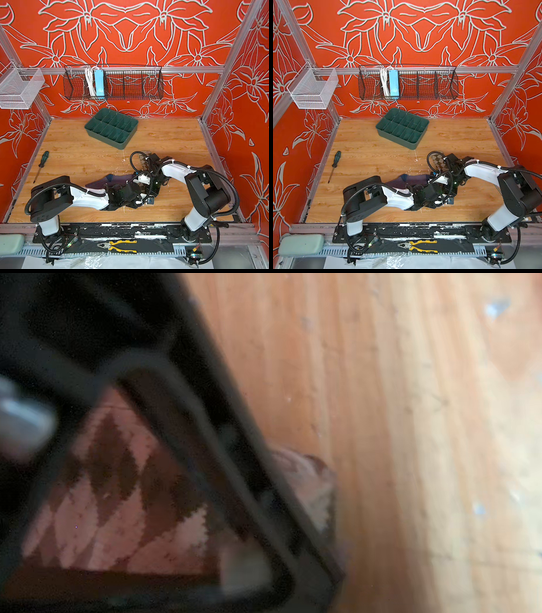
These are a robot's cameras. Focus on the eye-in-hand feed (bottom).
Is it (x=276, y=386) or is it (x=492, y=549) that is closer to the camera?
(x=492, y=549)

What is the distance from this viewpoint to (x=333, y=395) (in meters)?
0.101

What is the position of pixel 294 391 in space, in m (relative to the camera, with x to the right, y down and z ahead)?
(0.006, -0.013, 0.107)

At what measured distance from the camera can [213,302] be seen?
127 millimetres

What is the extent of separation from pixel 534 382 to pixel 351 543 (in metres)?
0.049

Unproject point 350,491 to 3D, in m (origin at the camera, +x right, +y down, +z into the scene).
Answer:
(0.019, 0.011, 0.095)

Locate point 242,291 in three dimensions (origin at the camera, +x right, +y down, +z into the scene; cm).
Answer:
(-0.8, -4.2, 12.1)

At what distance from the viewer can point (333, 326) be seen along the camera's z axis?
0.103 m

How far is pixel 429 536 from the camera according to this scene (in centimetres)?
8.4

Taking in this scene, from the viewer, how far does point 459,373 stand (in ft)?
0.279

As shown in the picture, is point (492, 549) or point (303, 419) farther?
point (303, 419)

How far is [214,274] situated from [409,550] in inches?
3.78

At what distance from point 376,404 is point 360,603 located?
4.4cm

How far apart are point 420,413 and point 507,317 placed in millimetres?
24

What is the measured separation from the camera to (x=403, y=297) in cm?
9.4

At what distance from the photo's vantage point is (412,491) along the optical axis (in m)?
0.087

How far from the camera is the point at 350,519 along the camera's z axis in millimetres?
94

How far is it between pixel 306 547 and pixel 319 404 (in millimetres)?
38

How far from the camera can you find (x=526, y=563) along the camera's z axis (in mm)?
74

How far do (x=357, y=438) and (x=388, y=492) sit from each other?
14mm
